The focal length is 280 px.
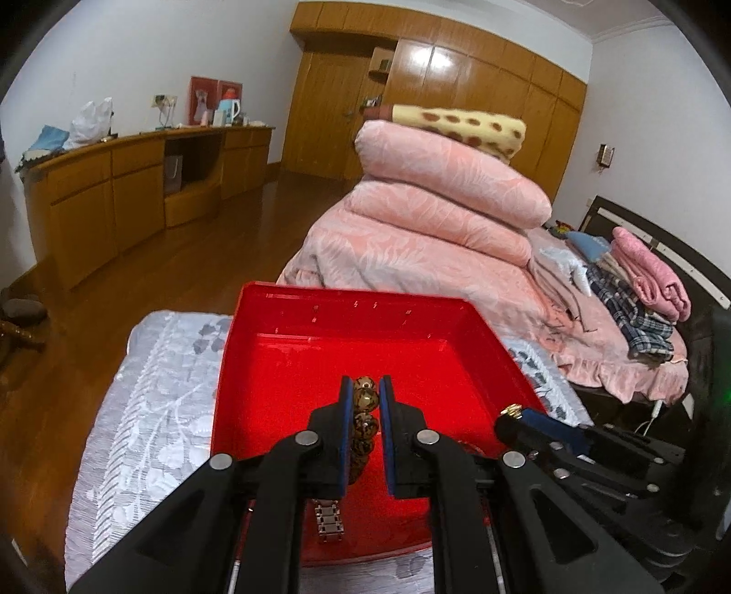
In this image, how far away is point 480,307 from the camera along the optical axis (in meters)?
0.671

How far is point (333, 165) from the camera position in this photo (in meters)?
3.294

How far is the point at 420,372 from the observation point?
0.298 m

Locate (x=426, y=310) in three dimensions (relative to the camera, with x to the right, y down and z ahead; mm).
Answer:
(68, -1, 309)

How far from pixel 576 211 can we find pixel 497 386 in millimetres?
3077

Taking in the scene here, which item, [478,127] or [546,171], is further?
[546,171]

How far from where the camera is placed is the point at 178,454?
0.158 metres

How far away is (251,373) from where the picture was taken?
0.800ft

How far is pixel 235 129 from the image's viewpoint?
1.586 metres

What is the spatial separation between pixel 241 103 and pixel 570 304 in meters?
3.049

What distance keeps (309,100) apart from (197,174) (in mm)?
2174

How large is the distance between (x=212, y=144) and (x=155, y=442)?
2100 mm

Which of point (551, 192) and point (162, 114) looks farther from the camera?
point (551, 192)

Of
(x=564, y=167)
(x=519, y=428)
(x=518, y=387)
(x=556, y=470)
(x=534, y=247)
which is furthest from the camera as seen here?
(x=564, y=167)

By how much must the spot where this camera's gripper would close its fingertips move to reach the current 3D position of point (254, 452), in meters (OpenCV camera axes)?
(-0.085, 0.073, 0.052)

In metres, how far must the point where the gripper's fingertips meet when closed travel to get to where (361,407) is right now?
0.016

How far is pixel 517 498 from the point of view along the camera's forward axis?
0.047 metres

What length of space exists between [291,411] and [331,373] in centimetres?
6.0

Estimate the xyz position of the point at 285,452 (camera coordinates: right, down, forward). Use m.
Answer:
(-0.022, 0.038, 0.067)

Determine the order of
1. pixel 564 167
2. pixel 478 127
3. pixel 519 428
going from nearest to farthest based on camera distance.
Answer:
pixel 519 428
pixel 478 127
pixel 564 167

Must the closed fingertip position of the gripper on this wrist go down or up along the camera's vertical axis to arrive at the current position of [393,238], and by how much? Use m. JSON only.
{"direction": "up", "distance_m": 0.235}

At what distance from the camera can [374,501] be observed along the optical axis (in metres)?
0.174

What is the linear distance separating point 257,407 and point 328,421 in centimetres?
16.2

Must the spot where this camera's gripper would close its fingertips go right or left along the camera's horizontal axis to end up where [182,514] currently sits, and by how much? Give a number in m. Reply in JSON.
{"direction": "left", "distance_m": 0.042}

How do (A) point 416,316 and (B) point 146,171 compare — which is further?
(B) point 146,171

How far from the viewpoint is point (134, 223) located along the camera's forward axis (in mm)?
1044

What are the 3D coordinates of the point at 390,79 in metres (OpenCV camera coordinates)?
(0.266, -2.497, 2.253)
